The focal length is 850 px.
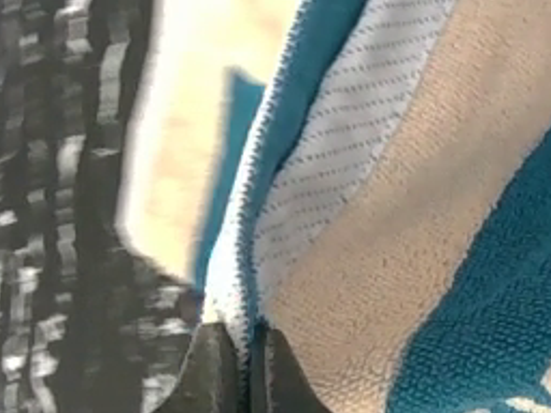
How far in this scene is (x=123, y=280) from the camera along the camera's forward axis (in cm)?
51.7

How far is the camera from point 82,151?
1.740 feet

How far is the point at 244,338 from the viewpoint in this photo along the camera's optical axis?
13.4 cm

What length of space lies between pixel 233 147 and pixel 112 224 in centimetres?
12.0

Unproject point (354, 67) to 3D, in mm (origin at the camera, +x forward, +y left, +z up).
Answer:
(173, -16, 28)

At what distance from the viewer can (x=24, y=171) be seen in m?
0.581

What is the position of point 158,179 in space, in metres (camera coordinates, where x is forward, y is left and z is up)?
(0.478, 0.067, 0.015)

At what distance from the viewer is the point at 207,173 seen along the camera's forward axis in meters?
0.451

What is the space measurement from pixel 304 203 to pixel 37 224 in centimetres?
44.4

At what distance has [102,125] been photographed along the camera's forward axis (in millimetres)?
515

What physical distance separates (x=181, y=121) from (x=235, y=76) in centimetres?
4.6

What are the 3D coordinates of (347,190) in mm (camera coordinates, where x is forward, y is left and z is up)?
(174, -15, 3)

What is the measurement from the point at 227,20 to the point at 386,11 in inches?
10.27

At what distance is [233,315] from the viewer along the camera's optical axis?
0.142m

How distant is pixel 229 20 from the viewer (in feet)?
1.404

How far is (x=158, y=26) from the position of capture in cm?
46.6

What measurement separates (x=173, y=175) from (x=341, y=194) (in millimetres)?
305
